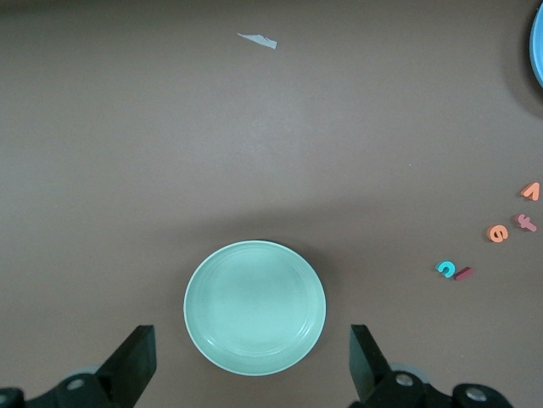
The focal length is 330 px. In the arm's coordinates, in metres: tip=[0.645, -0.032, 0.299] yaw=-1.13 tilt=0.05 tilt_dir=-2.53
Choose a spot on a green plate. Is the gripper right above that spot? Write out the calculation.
Green plate: pixel (255, 302)
Going straight down, the gripper lands at: (265, 221)
Error right in the image ≈ -0.016 m
Error up in the image ≈ -0.118 m
Image right, in the arm's axes = (cos(yaw), sin(yaw)) = (cos(-1.13), sin(-1.13)) = (0.427, -0.904)
Image up, in the arm's axes = (-sin(yaw), cos(yaw)) = (0.904, 0.427)
Move = error right · image right + error up · image up = -0.016 · (0.427, -0.904) + (-0.118) · (0.904, 0.427) = (-0.114, -0.036) m
Target = tip + move = (0.645, -0.032) + (-0.114, -0.036) = (0.531, -0.068) m
Distance to move = √((-0.114)² + (-0.036)²) = 0.120 m
Lined up (within 0.02 m)? 0.120 ≥ 0.02, so no
